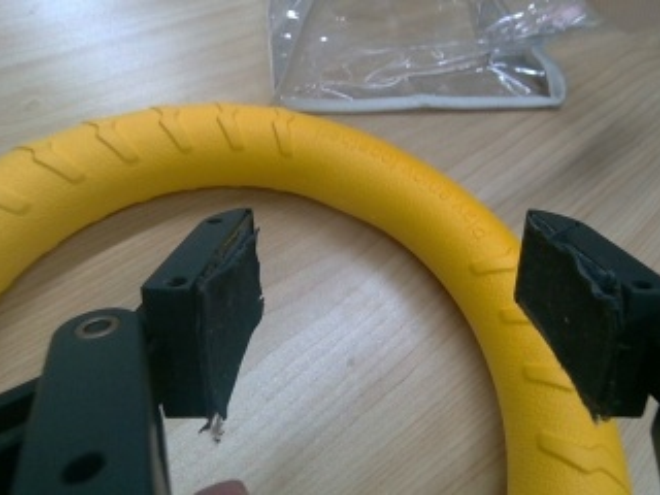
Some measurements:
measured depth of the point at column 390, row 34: 32.1cm.
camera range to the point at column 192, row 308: 7.4cm.
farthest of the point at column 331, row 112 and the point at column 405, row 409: The point at column 331, row 112.
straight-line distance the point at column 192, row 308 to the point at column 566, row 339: 7.0cm.
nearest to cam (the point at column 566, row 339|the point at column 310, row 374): The point at column 566, row 339.
